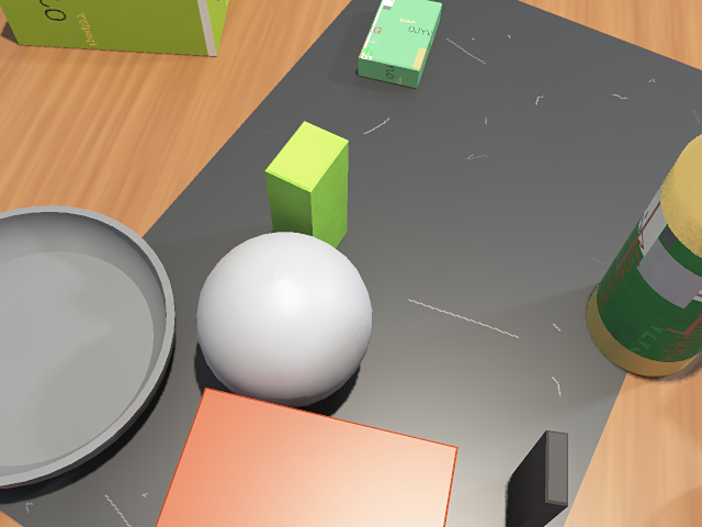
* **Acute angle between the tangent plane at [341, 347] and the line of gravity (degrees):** 28
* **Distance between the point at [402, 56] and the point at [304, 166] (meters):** 0.134
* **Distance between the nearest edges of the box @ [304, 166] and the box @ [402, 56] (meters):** 0.094
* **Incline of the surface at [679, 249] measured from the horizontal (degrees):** 90
